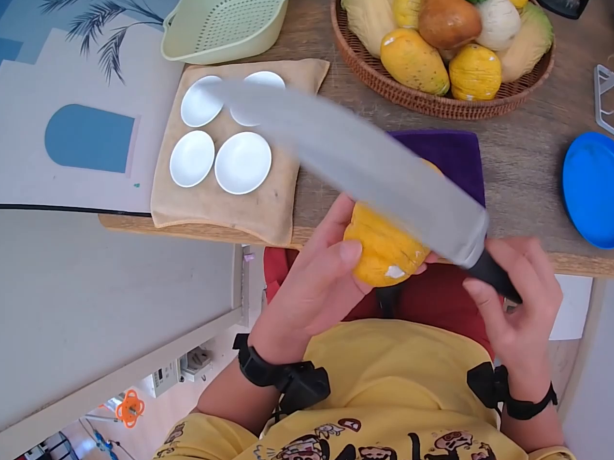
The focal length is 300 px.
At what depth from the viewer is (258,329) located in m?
0.267

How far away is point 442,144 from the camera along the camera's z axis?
344 millimetres

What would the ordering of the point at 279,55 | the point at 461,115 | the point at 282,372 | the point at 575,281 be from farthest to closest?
the point at 575,281 > the point at 279,55 > the point at 461,115 > the point at 282,372

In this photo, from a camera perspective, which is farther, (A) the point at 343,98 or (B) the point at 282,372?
(A) the point at 343,98

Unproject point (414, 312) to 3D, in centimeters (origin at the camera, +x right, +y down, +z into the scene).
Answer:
(17.2, 13.4, 44.6)

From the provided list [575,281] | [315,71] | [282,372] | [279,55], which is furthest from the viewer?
[575,281]

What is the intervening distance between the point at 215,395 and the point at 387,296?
34.3 centimetres

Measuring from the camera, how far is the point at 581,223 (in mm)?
286

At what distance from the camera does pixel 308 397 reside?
24.4 centimetres

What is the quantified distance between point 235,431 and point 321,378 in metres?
0.106

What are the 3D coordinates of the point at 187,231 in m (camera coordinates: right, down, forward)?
(-0.196, 0.000, 0.458)

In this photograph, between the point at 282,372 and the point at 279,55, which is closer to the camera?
the point at 282,372

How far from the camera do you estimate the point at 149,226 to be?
483 mm

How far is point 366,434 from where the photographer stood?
21.4cm

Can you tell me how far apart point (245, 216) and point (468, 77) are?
33.8cm

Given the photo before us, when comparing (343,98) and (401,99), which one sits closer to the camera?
(401,99)

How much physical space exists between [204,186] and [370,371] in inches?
13.24

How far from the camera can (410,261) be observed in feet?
0.605

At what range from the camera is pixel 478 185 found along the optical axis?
341 millimetres

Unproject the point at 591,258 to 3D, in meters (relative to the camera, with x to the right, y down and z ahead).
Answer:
(0.419, 0.034, 0.291)

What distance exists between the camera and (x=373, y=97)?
15.25 inches

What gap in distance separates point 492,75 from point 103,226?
0.711 meters

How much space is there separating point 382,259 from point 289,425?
17.4cm
